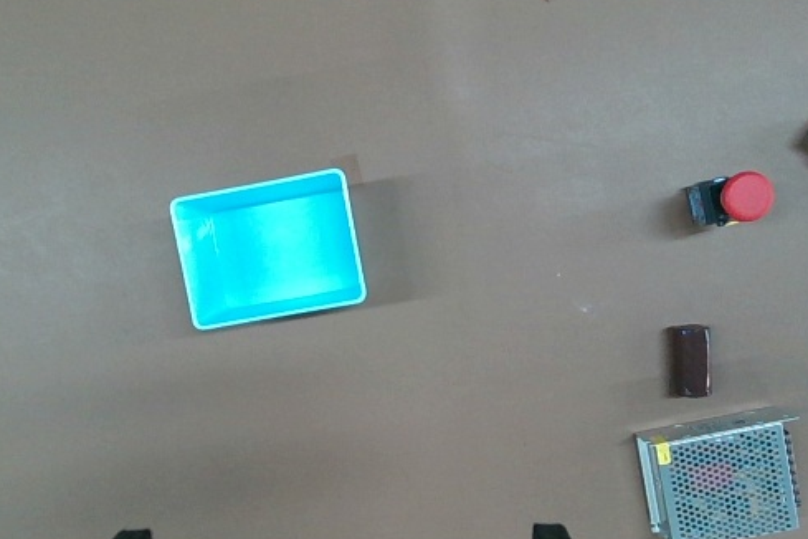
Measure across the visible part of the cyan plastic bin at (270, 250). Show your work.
Physical size ≈ 15.2 cm
Edge pixels: (182, 266), (354, 234)
Apparent size = √((354 − 182)² + (266 − 234)²) = 175 px
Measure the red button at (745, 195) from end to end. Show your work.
Physical size ≈ 3.9 cm
Edge pixels: (721, 195), (774, 195)
Apparent size = 774 − 721 = 53 px
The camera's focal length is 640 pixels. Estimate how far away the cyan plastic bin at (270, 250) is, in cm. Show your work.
Depth = focal length × physical size / apparent size = 640 × 15.2 / 175 = 55.6 cm
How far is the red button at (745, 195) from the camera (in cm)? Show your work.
Depth = focal length × physical size / apparent size = 640 × 3.9 / 53 = 47.1 cm
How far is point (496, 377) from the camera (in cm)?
58.2
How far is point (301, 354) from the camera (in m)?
0.588
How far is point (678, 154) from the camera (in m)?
0.559
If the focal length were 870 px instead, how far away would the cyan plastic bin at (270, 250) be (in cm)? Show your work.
Depth = focal length × physical size / apparent size = 870 × 15.2 / 175 = 75.6 cm
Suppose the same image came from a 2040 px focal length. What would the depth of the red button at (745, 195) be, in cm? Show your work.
Depth = focal length × physical size / apparent size = 2040 × 3.9 / 53 = 150.1 cm
